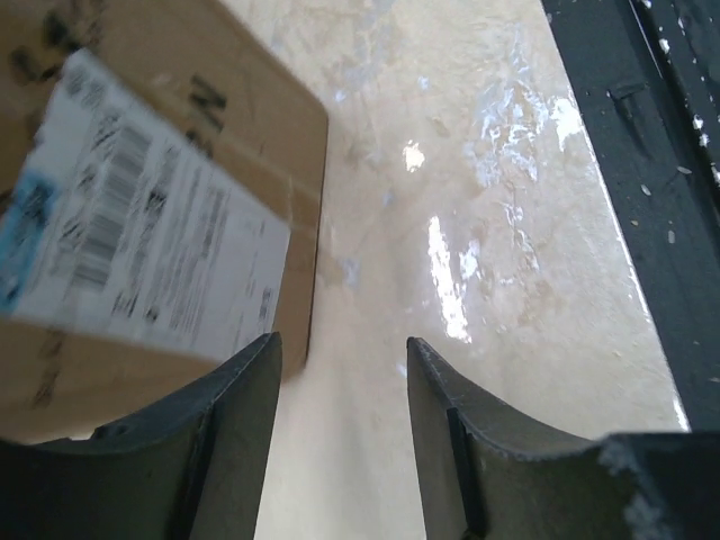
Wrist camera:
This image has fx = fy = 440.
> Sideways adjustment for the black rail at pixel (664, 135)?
Right 14.8 centimeters
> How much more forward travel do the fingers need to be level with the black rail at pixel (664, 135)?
10.2 centimeters
